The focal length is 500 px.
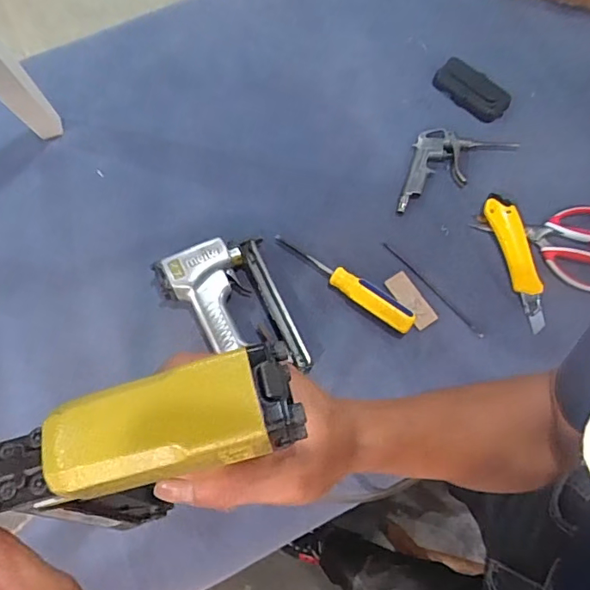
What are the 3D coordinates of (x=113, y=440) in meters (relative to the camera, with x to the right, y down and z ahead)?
(-0.070, 0.056, 0.192)

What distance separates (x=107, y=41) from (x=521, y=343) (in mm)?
733

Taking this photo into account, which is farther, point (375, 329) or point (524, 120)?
point (524, 120)

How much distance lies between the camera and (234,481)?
22.8 cm

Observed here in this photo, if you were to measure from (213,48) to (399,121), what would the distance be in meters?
0.318

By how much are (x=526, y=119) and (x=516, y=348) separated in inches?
12.66

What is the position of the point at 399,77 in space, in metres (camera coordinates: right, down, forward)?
(0.150, -0.313, 0.718)

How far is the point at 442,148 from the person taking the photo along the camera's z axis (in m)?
0.675

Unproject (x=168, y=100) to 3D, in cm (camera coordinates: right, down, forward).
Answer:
(-18.9, -29.1, 74.3)

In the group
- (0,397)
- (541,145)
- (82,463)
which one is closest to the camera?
(82,463)

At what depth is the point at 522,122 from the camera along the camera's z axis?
68.7cm

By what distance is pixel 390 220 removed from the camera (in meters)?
0.654

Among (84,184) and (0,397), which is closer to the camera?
(0,397)

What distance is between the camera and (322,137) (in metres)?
0.705

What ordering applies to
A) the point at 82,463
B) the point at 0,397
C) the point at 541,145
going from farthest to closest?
the point at 541,145
the point at 0,397
the point at 82,463

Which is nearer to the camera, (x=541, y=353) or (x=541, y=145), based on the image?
(x=541, y=353)

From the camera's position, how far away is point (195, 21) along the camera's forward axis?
78.5 cm

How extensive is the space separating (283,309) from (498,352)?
0.884 ft

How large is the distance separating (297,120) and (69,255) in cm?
36.5

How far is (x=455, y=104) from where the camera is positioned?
70.0cm

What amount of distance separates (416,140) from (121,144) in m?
0.413

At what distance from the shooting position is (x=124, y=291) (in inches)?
25.23

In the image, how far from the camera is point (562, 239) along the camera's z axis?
637 mm
